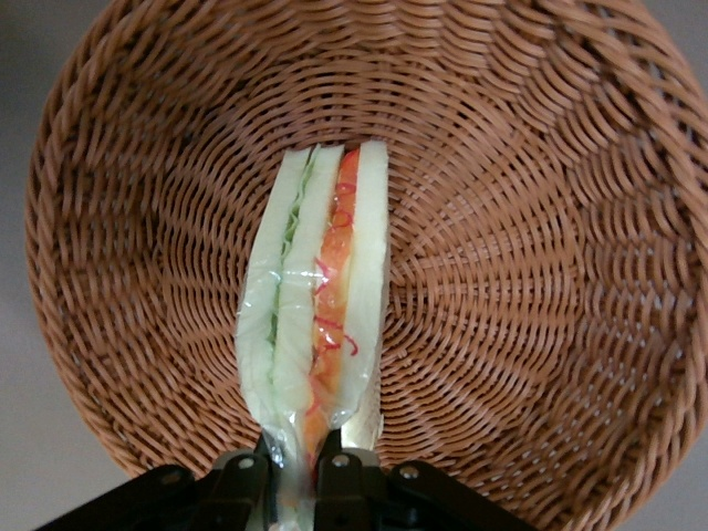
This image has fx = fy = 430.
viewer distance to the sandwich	14.6 cm
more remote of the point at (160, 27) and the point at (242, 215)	The point at (242, 215)
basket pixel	(498, 277)
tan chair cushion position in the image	Not found
